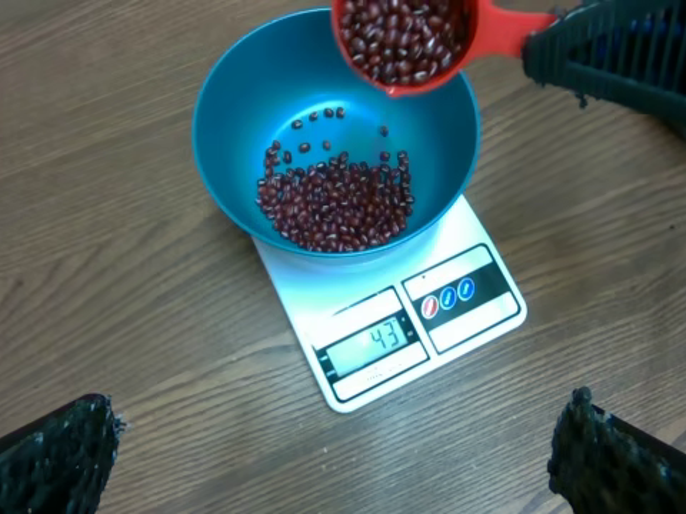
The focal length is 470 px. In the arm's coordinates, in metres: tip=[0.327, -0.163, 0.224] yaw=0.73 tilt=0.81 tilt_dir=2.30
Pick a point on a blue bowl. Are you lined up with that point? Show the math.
Blue bowl: pixel (226, 129)
Where the gripper would land, going straight down: (338, 428)
Error right in the image: about -0.075 m
Error up in the image: about 0.181 m
Image right, in the arm's axes = (cos(yaw), sin(yaw)) = (cos(0.73), sin(0.73)) = (0.745, 0.667)
Image up, in the arm's axes = (-sin(yaw), cos(yaw)) = (-0.667, 0.745)
Move = error right * image right + error up * image up = -0.075 * (0.745, 0.667) + 0.181 * (-0.667, 0.745) = (-0.177, 0.085) m
New position = tip + move = (0.327, -0.163) + (-0.177, 0.085) = (0.150, -0.078) m
Length of the move = sqrt((-0.177)^2 + 0.085^2) = 0.196 m
Lined up (within 0.02 m)? 0.196 >= 0.02, so no
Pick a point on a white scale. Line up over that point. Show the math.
White scale: pixel (305, 286)
Where the gripper would land, going straight down: (338, 428)
Error right in the image: about -0.024 m
Error up in the image: about 0.093 m
Image right, in the arm's axes = (cos(yaw), sin(yaw)) = (cos(0.73), sin(0.73)) = (0.745, 0.667)
Image up, in the arm's axes = (-sin(yaw), cos(yaw)) = (-0.667, 0.745)
Move = error right * image right + error up * image up = -0.024 * (0.745, 0.667) + 0.093 * (-0.667, 0.745) = (-0.080, 0.053) m
New position = tip + move = (0.327, -0.163) + (-0.080, 0.053) = (0.247, -0.110) m
Length of the move = sqrt((-0.080)^2 + 0.053^2) = 0.096 m
Already lined up (within 0.02 m)? 0.096 >= 0.02, so no
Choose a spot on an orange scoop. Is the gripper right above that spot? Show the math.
Orange scoop: pixel (405, 40)
Where the gripper would land, going straight down: (338, 428)
Error right in the image: about 0.026 m
Error up in the image: about 0.149 m
Image right, in the arm's axes = (cos(yaw), sin(yaw)) = (cos(0.73), sin(0.73)) = (0.745, 0.667)
Image up, in the arm's axes = (-sin(yaw), cos(yaw)) = (-0.667, 0.745)
Move = error right * image right + error up * image up = 0.026 * (0.745, 0.667) + 0.149 * (-0.667, 0.745) = (-0.080, 0.128) m
New position = tip + move = (0.327, -0.163) + (-0.080, 0.128) = (0.247, -0.035) m
Length of the move = sqrt((-0.080)^2 + 0.128^2) = 0.151 m
Lined up (within 0.02 m)? 0.151 >= 0.02, so no
